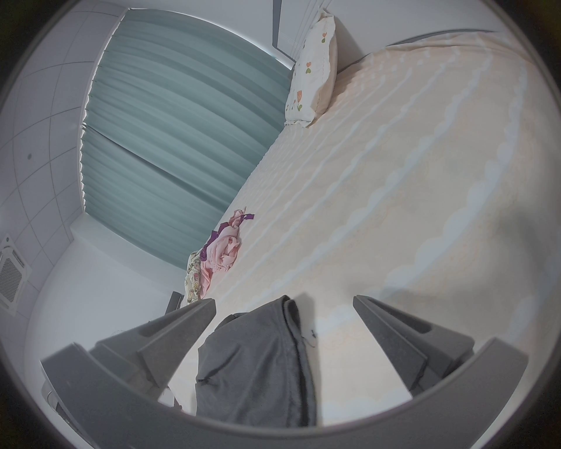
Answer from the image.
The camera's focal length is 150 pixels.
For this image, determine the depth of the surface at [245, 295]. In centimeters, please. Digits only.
27.6
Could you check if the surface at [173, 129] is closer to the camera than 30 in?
No.
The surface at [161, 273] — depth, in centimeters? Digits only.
217.8
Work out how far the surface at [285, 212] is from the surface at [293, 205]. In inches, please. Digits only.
1.1
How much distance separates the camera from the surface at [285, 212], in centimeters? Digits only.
30.4
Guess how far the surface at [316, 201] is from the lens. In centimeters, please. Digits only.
23.0
